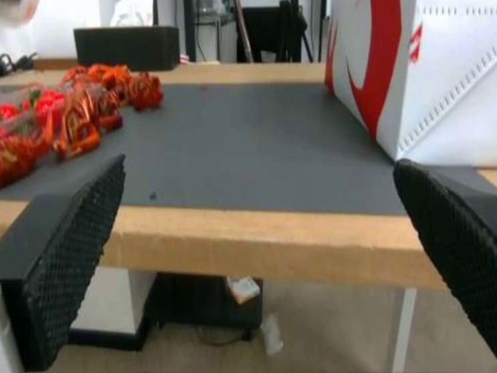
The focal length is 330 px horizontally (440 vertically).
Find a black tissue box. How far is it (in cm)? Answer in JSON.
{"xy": [148, 48], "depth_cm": 76.2}
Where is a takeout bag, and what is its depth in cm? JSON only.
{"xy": [438, 60], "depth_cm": 25.6}
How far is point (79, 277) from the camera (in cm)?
8.8
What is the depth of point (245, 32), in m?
2.595
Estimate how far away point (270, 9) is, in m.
2.581
